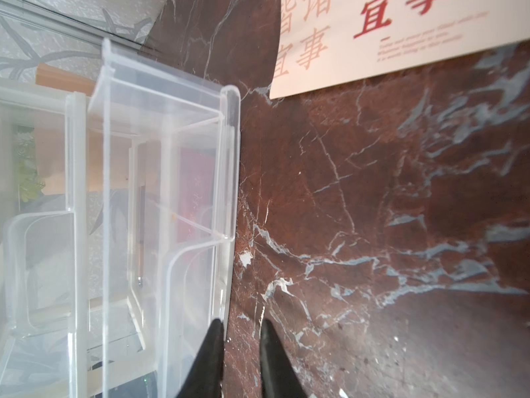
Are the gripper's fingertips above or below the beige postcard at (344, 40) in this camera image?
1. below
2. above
1
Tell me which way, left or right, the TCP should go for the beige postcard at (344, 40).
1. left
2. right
2
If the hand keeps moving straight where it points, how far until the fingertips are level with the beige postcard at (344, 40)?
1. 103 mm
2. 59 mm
1
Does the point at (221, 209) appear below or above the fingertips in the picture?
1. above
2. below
1
